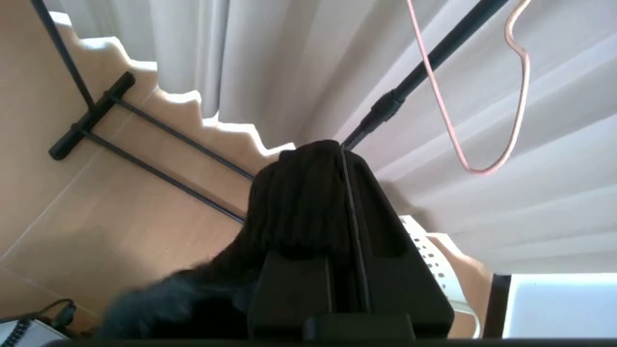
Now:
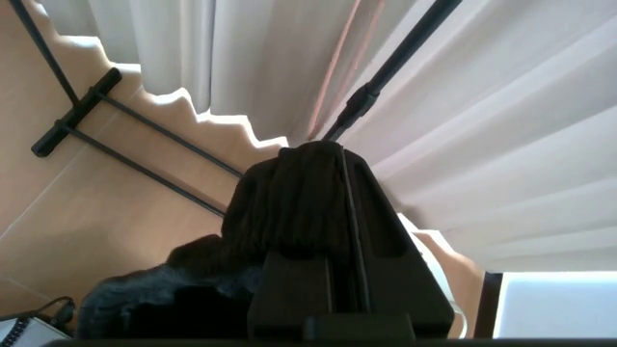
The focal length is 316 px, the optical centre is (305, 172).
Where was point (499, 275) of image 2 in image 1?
[507, 277]
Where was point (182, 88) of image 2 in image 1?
[195, 90]
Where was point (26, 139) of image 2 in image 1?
[44, 141]
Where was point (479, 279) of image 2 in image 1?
[487, 280]
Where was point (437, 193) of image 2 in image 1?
[447, 195]
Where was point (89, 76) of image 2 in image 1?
[103, 80]
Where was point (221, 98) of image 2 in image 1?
[229, 104]
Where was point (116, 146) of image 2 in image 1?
[130, 148]
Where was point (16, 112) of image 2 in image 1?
[34, 115]
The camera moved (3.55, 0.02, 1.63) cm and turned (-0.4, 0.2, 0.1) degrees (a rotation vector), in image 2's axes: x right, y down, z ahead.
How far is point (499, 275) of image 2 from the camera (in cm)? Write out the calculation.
In image 1: (507, 277)
Lens distortion: small
Corrected for the turn = (507, 277) rotated by (0.4, -0.2, -0.1) degrees = (505, 274)
Shift in x = 505 - 499 = 6 px, too small to triangulate
Depth by eye ≈ 135.2 cm
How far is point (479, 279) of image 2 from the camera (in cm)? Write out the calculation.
In image 1: (487, 280)
Lens distortion: small
Corrected for the turn = (487, 280) rotated by (0.4, -0.2, -0.1) degrees = (485, 277)
Shift in x = 485 - 479 = 6 px, too small to triangulate
Depth by eye ≈ 139.1 cm
